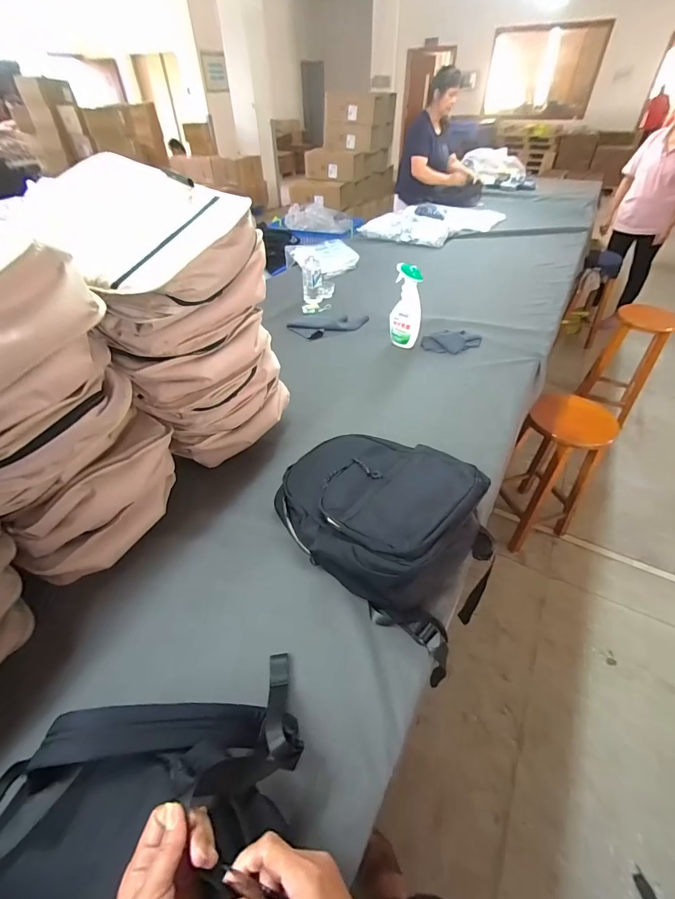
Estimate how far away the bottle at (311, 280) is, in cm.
146.9
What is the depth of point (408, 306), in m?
1.188
